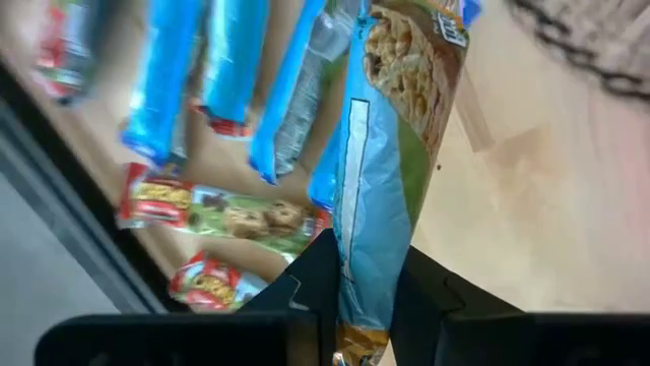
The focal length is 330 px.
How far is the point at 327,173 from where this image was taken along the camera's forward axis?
0.18m

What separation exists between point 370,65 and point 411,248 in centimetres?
5.0

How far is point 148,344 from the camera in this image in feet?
0.12

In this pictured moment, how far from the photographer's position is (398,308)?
7.9cm

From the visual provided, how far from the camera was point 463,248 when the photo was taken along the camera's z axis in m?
0.21

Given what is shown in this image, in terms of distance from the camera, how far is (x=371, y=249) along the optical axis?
7.5cm

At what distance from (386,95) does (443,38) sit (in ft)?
0.06

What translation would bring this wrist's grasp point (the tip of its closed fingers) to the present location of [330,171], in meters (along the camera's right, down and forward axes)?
(-0.009, -0.027, 0.069)

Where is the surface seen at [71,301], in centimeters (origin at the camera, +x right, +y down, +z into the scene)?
(-19.7, 8.8, 24.9)

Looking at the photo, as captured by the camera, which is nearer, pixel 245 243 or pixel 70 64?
pixel 70 64

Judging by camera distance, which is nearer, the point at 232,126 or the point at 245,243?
the point at 232,126

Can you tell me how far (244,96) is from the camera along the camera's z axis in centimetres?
17.2

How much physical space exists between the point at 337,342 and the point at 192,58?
0.16 meters

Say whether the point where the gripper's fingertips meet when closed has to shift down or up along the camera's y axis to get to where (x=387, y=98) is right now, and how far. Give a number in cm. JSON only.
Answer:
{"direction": "up", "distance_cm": 3.7}

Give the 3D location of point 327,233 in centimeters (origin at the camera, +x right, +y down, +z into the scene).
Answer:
(0.0, 1.5, 10.2)

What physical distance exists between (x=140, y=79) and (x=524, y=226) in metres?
0.23

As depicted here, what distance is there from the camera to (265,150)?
0.578 ft

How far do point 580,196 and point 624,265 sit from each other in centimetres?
5.8

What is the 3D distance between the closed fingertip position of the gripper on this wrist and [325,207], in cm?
8.5

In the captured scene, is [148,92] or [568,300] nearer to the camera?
[148,92]

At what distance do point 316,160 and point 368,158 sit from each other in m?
0.13

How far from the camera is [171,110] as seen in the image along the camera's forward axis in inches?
7.00

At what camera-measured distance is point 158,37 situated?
6.41 inches

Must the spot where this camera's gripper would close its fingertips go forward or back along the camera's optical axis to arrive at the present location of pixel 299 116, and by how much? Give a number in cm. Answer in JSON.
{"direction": "forward", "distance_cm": 5.8}

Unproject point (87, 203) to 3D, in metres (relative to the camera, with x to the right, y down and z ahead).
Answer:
(-0.155, 0.011, 0.211)
